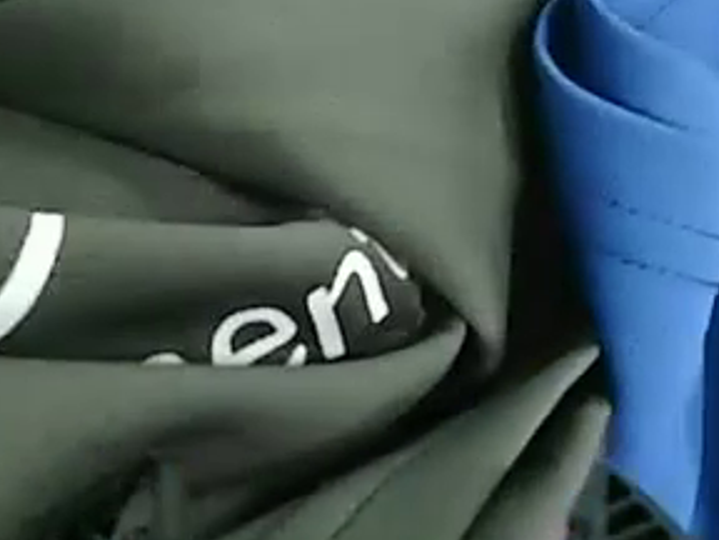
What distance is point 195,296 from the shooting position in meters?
0.130

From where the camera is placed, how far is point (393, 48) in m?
0.155

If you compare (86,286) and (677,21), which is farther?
(677,21)

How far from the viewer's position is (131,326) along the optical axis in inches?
5.10

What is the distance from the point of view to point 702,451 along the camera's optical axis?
20.1 cm

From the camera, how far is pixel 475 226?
0.527 feet

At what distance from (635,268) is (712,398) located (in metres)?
0.047

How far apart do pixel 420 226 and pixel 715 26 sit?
0.066 m

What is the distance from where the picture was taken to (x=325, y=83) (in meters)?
0.147

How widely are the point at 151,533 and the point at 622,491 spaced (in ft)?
0.169

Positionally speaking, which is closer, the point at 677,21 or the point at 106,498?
the point at 106,498

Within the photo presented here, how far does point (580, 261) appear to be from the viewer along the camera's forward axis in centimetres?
17.1

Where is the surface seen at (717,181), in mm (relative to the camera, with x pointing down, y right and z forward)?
(-12, 48, 161)

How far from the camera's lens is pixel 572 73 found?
167 mm

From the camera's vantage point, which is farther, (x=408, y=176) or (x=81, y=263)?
(x=408, y=176)

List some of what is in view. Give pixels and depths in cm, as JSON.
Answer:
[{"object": "rumpled grey shirt", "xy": [68, 63], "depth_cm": 13.7}]

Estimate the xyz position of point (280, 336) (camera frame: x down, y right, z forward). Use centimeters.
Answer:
(0.8, -1.0, 14.2)

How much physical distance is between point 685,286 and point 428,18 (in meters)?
0.053
